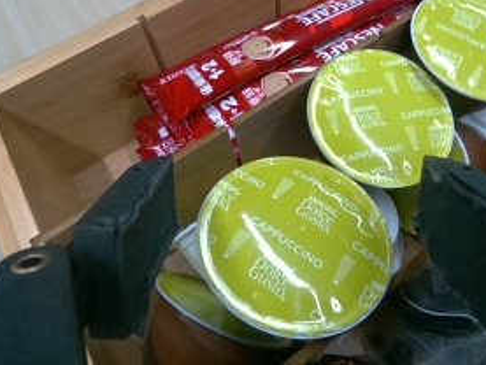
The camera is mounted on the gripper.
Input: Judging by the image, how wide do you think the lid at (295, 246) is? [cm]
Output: roughly 4.4 cm
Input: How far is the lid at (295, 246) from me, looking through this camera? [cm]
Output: roughly 8.7 cm
